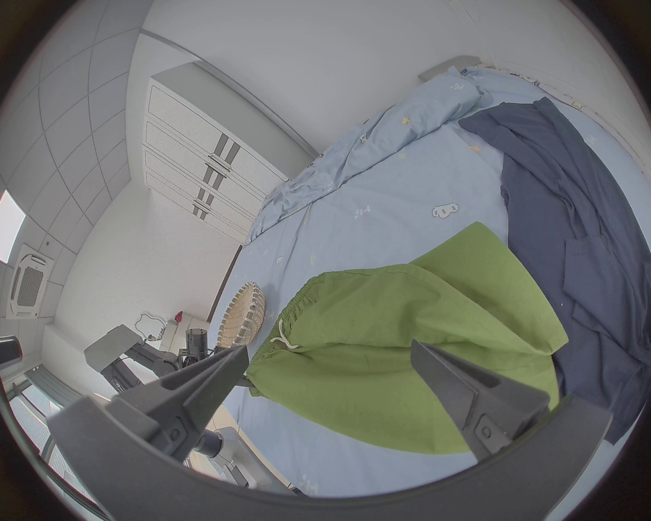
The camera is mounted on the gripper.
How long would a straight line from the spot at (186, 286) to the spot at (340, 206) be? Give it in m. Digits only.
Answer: 3.432
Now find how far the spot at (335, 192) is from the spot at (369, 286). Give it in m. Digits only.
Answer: 0.503
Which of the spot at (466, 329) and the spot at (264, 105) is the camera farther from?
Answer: spot at (264, 105)
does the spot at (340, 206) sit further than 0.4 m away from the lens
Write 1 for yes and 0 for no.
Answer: 1
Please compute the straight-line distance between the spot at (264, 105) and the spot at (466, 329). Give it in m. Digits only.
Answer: 1.945
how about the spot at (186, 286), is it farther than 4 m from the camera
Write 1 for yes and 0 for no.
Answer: 0
